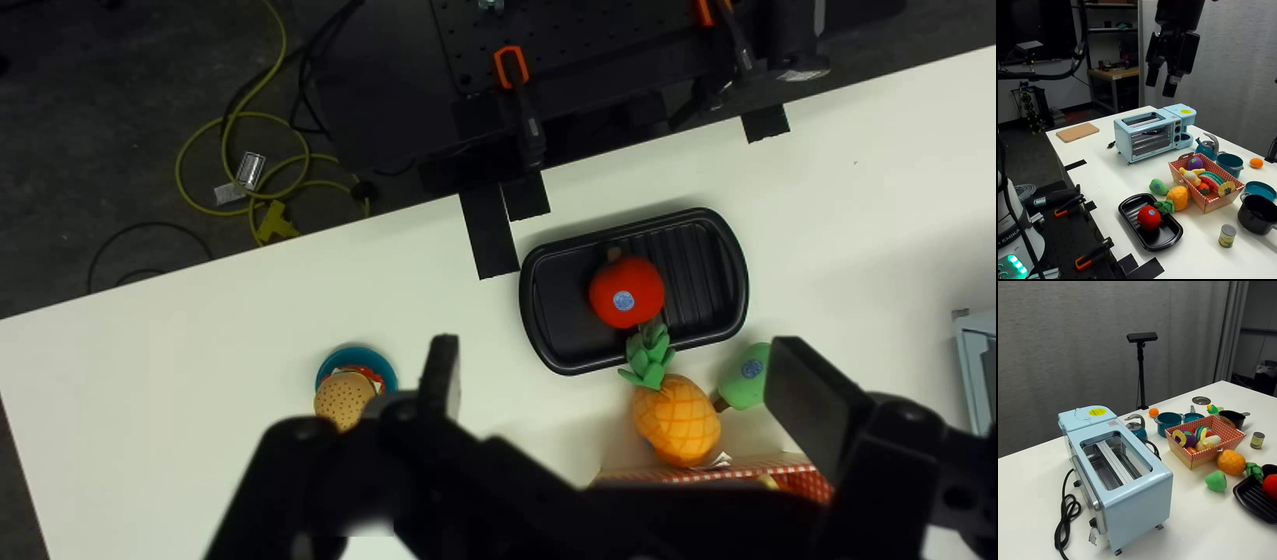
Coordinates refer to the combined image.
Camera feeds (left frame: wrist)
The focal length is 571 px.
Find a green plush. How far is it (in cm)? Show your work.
Location: (744, 378)
Endpoints: (738, 410), (746, 350)
Size in the image = √((746 - 738)² + (410 - 350)²) = 61 px
Physical size ≈ 6.8 cm
Distance from the camera = focal length · physical size / size in the image = 571 · 6.8 / 61 = 63.7 cm
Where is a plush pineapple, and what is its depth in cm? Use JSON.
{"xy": [676, 421], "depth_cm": 59.8}
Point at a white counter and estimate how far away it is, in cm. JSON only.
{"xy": [193, 303], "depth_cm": 68.4}
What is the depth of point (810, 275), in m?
0.664
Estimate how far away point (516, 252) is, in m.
0.669
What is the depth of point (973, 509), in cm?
11.2
